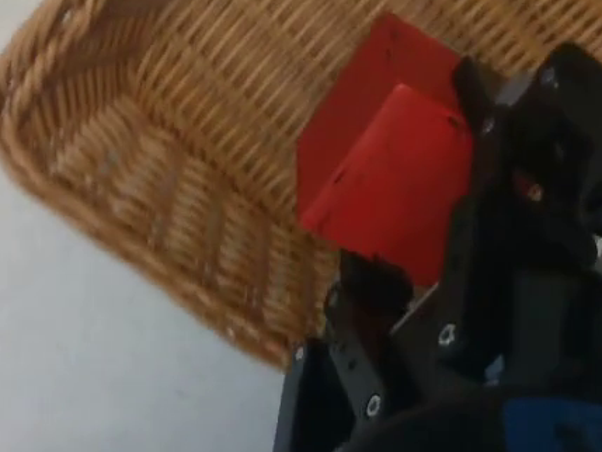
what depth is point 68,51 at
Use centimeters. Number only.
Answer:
28.6
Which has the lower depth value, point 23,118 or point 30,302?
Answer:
point 23,118
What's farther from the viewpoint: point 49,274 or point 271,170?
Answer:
point 49,274
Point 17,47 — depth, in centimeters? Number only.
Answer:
28.0
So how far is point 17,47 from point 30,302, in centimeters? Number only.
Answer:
16.7
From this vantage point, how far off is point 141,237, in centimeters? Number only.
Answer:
32.0
